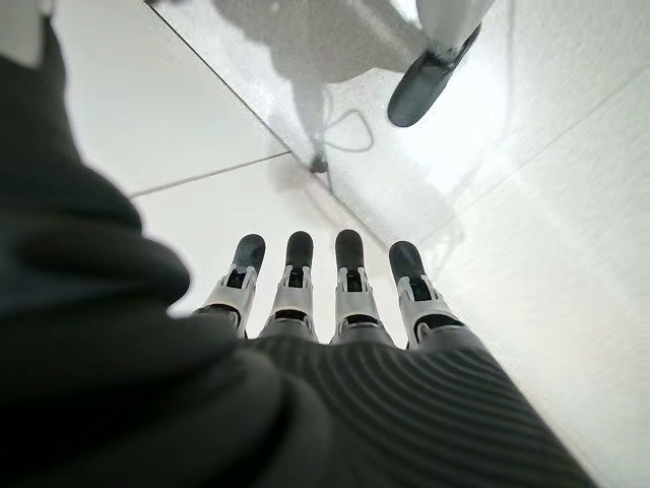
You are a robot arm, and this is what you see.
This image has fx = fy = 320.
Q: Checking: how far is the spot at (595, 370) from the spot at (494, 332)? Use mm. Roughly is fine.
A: 164 millimetres
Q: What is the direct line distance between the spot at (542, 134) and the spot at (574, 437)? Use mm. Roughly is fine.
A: Estimated: 533 millimetres.
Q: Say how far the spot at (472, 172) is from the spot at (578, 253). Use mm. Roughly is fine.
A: About 210 millimetres apart.
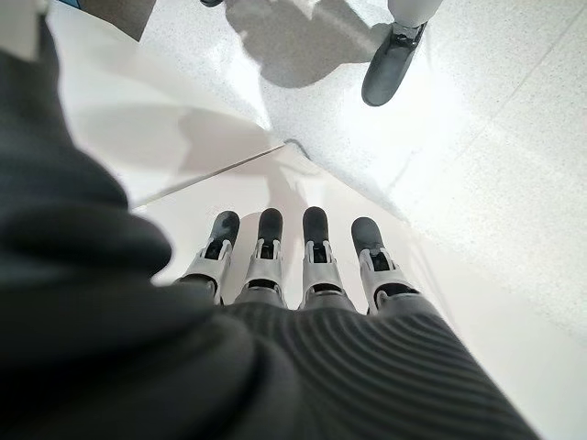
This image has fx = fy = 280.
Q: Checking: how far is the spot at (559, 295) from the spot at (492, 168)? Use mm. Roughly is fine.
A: 269 millimetres
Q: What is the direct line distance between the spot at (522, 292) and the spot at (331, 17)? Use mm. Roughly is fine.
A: Estimated: 630 millimetres.
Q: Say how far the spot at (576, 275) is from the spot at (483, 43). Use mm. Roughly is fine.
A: About 451 millimetres apart.
